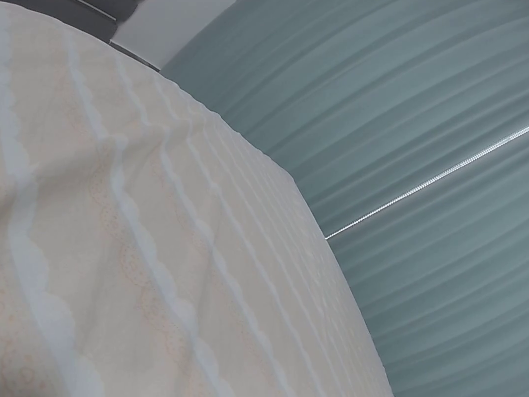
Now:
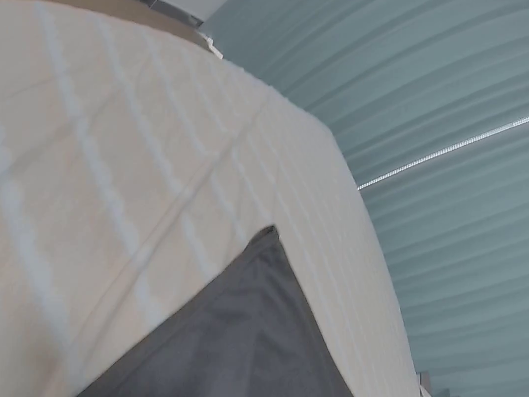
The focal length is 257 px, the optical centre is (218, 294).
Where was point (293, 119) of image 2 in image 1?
[251, 150]
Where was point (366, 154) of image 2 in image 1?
[336, 198]
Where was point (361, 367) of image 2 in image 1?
out of view
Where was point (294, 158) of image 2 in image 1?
[253, 195]
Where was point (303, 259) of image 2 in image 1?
[278, 385]
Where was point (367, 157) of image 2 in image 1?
[337, 201]
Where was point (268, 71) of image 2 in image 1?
[227, 116]
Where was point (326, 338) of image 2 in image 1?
out of view
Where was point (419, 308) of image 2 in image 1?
[407, 361]
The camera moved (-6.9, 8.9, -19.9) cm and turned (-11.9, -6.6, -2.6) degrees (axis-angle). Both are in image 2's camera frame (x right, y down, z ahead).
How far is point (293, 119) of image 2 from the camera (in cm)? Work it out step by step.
In image 1: (251, 150)
Lens distortion: too large to triangulate
Estimated depth ≈ 62.0 cm
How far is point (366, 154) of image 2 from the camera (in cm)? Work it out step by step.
In image 1: (336, 198)
Lens distortion: too large to triangulate
Estimated depth ≈ 120.2 cm
